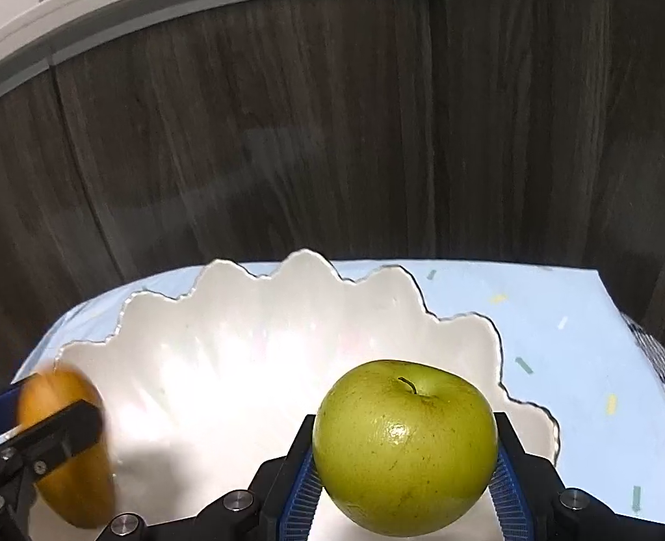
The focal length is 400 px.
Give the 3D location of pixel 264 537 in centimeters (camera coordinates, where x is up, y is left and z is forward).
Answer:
(-5.2, 1.6, 6.6)

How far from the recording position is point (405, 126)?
1.663 ft

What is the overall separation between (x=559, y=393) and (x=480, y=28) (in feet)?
1.233

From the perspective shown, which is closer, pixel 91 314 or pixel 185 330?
pixel 185 330

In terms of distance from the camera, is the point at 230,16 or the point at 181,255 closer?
the point at 230,16

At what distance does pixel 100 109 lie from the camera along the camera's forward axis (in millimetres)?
358

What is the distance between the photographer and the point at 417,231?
59.8 centimetres

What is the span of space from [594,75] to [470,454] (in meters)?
0.328

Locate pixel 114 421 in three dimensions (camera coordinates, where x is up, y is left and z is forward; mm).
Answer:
(-92, 148, 222)

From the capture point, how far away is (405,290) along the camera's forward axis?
21.6 centimetres

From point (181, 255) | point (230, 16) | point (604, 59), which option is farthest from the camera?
point (181, 255)

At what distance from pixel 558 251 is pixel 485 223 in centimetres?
12.4

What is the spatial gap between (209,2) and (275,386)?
389mm

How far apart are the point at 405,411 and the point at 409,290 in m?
0.137

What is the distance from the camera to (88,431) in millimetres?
130

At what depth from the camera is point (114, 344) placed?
0.783ft

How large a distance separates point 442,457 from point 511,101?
0.393 metres

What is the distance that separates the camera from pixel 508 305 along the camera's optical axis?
0.280 meters

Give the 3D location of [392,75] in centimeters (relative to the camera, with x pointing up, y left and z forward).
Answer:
(25.0, -6.6, 46.3)

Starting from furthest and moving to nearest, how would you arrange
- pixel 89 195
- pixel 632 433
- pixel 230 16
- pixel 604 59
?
1. pixel 89 195
2. pixel 230 16
3. pixel 604 59
4. pixel 632 433

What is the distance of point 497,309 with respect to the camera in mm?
278

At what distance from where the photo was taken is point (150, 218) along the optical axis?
0.440 m

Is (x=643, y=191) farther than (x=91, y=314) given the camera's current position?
No
